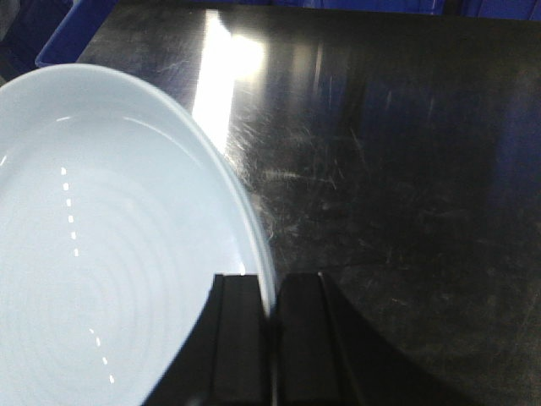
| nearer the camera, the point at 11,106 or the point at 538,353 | The point at 11,106. |
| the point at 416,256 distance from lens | 0.328 meters. |
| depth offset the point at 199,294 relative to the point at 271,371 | 0.052 meters. |
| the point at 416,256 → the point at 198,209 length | 0.241 meters. |
